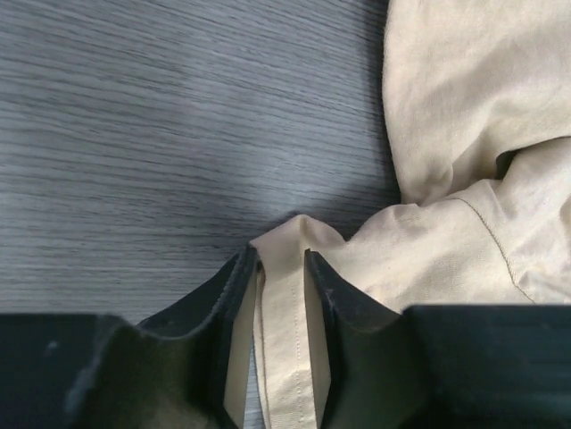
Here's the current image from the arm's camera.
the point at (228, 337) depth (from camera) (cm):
7.9
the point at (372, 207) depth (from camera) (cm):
16.9
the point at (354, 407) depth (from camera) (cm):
6.1
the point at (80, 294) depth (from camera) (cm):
13.1
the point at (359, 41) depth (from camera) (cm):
14.4
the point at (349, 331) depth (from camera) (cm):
6.2
